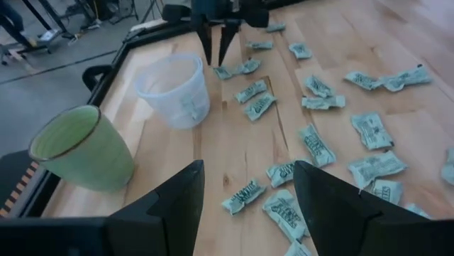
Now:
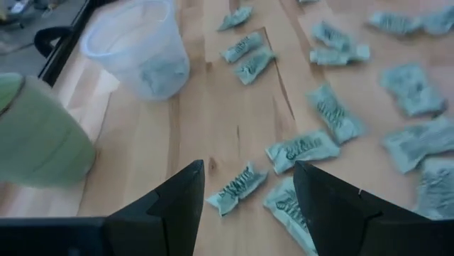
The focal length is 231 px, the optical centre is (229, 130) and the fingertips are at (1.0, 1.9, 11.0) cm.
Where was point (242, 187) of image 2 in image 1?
[248, 195]
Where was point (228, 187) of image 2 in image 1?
[237, 194]
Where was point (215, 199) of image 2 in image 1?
[228, 202]
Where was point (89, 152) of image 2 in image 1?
[130, 166]
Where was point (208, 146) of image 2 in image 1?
[223, 166]
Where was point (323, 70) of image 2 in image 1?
[311, 112]
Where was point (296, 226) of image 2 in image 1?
[284, 223]
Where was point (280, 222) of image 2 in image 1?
[273, 220]
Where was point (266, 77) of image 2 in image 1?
[268, 115]
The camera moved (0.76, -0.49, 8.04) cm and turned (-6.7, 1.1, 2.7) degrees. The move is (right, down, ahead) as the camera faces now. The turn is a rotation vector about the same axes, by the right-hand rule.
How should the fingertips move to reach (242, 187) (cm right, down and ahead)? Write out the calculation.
Same point in image 1: (248, 195)
Lens distortion: small
Corrected for the turn = (248, 195) rotated by (6.7, -1.1, -2.7) degrees = (245, 166)
Shift in y = 166 - 187 = -21 px
Pixels from centre = 166 - 130 = 36 px
Depth = (focal length * move down - pixels from centre * move ahead) / shift = (231 * (-0.49) - 36 * 8.04) / (-21) = (-113.19 - 289.44) / (-21) = -402.63 / (-21) = 19.2 cm
Right of the camera = (x - centre x) * depth / focal length = (242 - 229) * 19.2 / 231 = 1.1 cm
Down from the camera = (y - centre y) * depth / focal length = (187 - 130) * 19.2 / 231 = 4.7 cm
Offset = (right, down, depth) - fingertips = (1.1, 4.7, 19.2) - (1.0, 1.9, 11.0) = (0.1, 2.8, 8.2) cm
Between the fingers? no
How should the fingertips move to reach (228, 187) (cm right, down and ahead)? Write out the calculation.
Same point in image 1: (237, 194)
Lens distortion: small
Corrected for the turn = (237, 194) rotated by (6.7, -1.1, -2.7) degrees = (235, 165)
Shift in y = 165 - 187 = -22 px
Pixels from centre = 165 - 130 = 35 px
Depth = (focal length * move down - pixels from centre * move ahead) / shift = (231 * (-0.49) - 35 * 8.04) / (-22) = (-113.19 - 281.4) / (-22) = -394.59 / (-22) = 17.9 cm
Right of the camera = (x - centre x) * depth / focal length = (228 - 229) * 17.9 / 231 = -0.1 cm
Down from the camera = (y - centre y) * depth / focal length = (187 - 130) * 17.9 / 231 = 4.4 cm
Offset = (right, down, depth) - fingertips = (-0.1, 4.4, 17.9) - (1.0, 1.9, 11.0) = (-1.1, 2.5, 6.9) cm
Between the fingers? no
